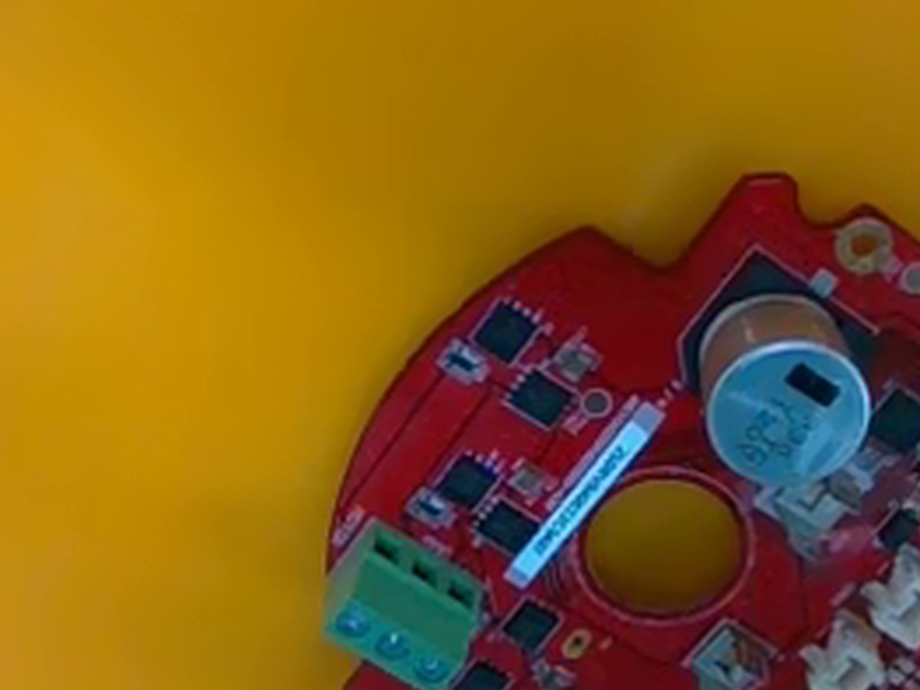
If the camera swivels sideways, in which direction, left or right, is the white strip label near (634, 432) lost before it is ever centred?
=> left
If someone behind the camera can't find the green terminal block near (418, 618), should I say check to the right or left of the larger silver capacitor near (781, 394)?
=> left
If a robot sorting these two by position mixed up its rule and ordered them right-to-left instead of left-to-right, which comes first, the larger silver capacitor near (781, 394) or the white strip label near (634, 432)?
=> the larger silver capacitor
